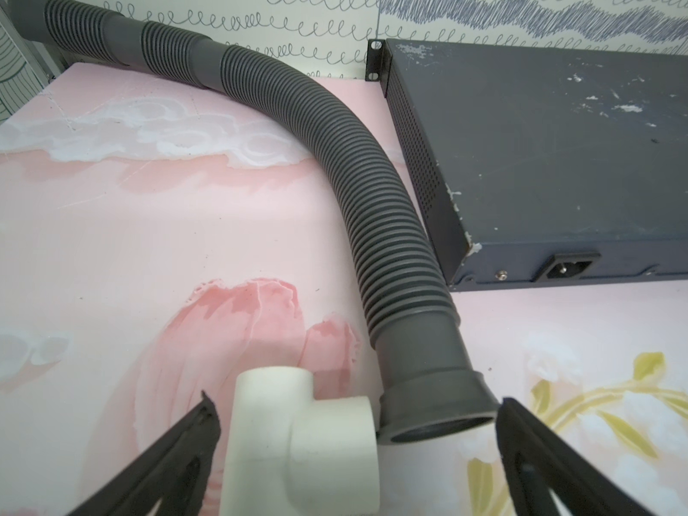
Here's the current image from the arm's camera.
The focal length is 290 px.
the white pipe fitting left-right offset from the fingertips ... Left 21 mm
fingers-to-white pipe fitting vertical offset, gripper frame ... Down 23 mm
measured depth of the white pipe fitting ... 106 mm
